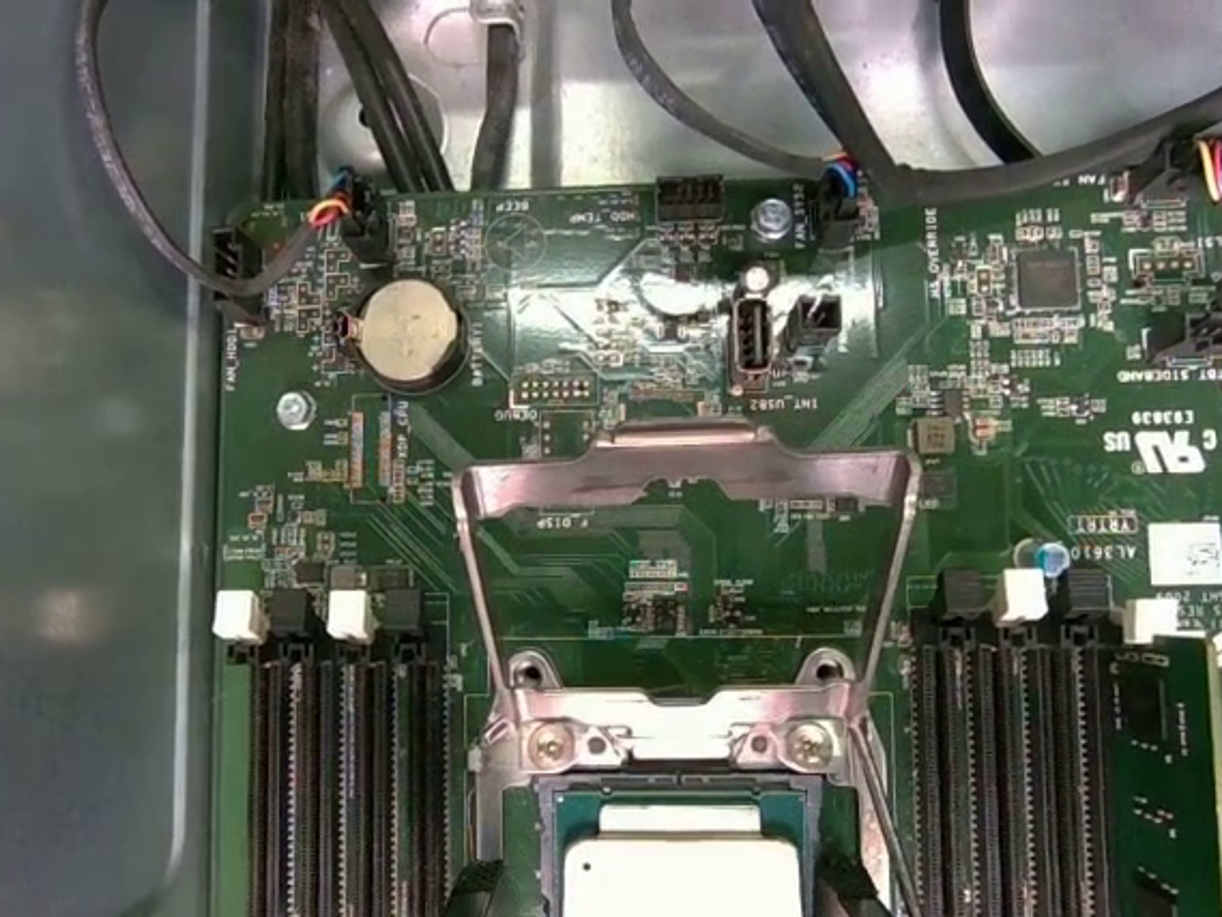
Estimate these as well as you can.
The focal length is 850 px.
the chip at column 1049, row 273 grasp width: 1.1 centimeters
